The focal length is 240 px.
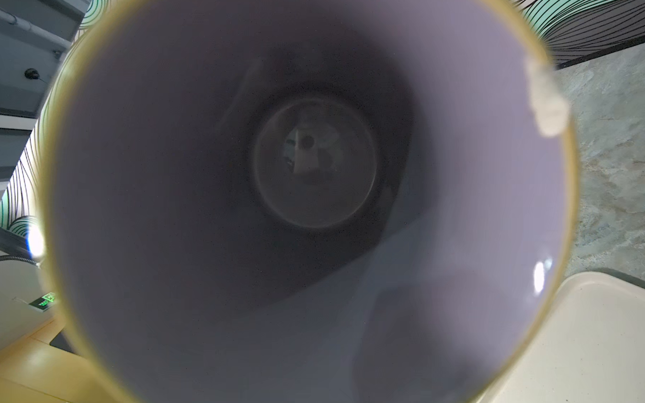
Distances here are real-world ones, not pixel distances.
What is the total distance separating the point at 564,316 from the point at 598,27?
509 mm

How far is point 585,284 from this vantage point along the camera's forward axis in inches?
10.99

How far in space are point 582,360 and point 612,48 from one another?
0.53 meters

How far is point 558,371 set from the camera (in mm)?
264

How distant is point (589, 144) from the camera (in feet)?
1.17

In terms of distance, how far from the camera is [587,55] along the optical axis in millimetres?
454

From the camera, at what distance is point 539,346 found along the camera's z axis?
29.1cm

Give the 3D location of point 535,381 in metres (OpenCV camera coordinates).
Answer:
(0.262, 0.208, 0.279)

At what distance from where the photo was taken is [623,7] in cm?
36.8

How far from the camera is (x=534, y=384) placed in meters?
0.28

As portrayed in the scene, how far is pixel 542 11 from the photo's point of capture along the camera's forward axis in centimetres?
45.8

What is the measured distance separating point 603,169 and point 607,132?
70 mm

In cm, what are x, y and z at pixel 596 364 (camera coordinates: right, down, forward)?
(29.7, 16.6, 24.0)

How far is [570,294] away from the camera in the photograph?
28.7cm

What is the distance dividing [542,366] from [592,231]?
0.18 metres

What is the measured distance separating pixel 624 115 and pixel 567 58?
252 millimetres

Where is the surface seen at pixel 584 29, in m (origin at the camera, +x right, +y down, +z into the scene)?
(0.510, -0.316, 0.430)
